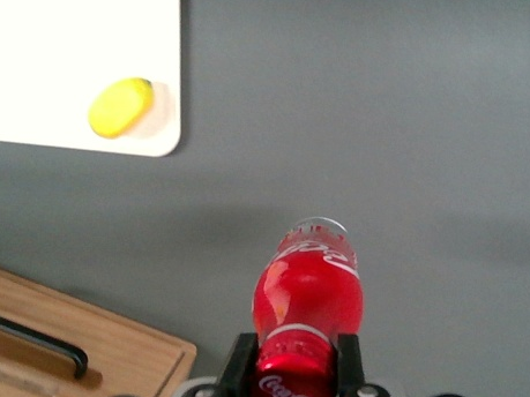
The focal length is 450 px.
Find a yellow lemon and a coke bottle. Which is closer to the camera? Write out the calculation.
Yellow lemon: pixel (125, 100), depth ≈ 48.3 cm
Coke bottle: pixel (307, 300), depth ≈ 17.1 cm
Depths: 17.1 < 48.3
Closer: coke bottle
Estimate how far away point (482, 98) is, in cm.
50.2
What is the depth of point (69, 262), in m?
0.594
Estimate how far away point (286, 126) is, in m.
0.524
